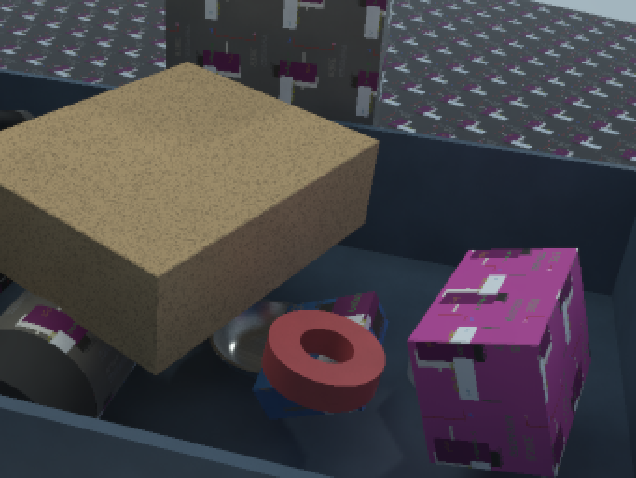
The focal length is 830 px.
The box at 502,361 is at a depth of 0.438 meters.
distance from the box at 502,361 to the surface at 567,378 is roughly 0.071 meters
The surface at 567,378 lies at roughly 0.488 meters from the camera.
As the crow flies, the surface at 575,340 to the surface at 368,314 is 0.127 meters.
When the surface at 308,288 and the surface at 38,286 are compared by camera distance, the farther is the surface at 308,288.
